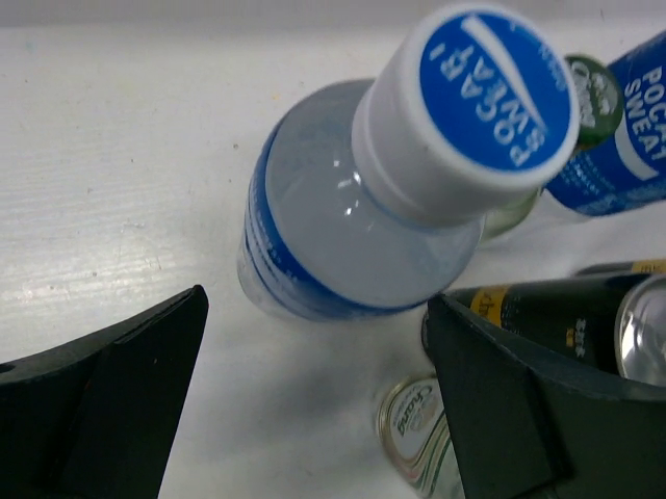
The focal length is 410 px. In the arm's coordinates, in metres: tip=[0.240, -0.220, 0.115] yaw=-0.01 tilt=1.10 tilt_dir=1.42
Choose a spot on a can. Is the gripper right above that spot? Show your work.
Can: at (412, 426)
Going straight down, the gripper lands at: (315, 300)
Gap right in the image ≈ 0.061 m
Gap up in the image ≈ -0.055 m
Image right, in the arm's axes = (cos(yaw), sin(yaw)) = (cos(-0.01), sin(-0.01)) = (1.000, -0.010)
Image up, in the arm's axes = (-sin(yaw), cos(yaw)) = (0.010, 1.000)
Move = gap right * image right + gap up * image up = 0.061 * (1.000, -0.010) + (-0.055) * (0.010, 1.000) = (0.060, -0.056) m
Target = tip + move = (0.240, -0.220) + (0.060, -0.056) = (0.300, -0.276) m
Length of the move = sqrt(0.060^2 + (-0.056)^2) = 0.082 m
Lined up (within 0.02 m)? 0.082 >= 0.02, so no
